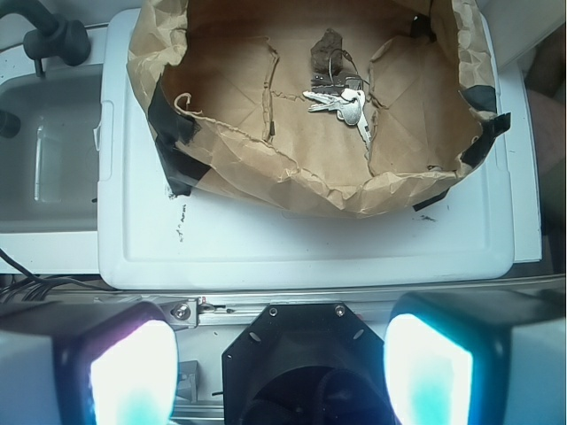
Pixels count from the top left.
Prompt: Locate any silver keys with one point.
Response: column 345, row 105

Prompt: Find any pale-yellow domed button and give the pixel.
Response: Not visible.

